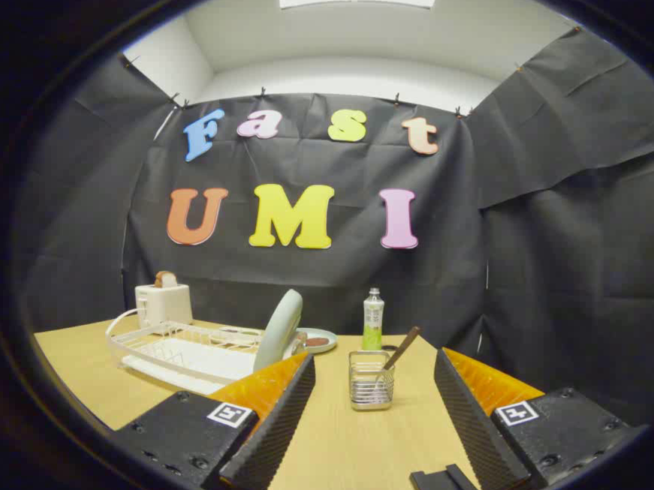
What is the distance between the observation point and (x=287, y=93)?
1.17 metres

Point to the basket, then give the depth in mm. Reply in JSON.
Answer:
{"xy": [371, 381], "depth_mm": 318}

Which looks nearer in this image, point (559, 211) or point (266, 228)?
point (559, 211)

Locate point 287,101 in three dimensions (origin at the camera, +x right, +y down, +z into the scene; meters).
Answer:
(-0.281, -0.952, 1.157)

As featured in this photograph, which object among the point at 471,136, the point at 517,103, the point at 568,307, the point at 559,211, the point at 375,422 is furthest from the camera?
the point at 471,136

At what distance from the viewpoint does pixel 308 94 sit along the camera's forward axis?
1.17 m

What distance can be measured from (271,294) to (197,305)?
14.88 inches

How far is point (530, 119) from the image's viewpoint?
59.6 cm

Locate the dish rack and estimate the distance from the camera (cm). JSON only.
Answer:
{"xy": [190, 352], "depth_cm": 47.9}

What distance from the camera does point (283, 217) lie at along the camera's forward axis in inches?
41.44

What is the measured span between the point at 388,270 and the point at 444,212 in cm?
42.2

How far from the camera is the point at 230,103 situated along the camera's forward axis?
115.4 cm

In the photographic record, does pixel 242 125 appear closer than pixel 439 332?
No

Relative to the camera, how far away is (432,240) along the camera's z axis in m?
1.02

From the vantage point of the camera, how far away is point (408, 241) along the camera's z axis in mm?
1014

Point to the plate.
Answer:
[280,329]

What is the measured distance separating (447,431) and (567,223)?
776 mm

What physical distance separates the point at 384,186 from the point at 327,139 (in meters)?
0.41

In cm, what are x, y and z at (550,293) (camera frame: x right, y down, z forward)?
(72.6, 17.6, 52.8)

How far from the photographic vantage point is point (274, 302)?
3.220 ft

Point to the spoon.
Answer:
[401, 350]
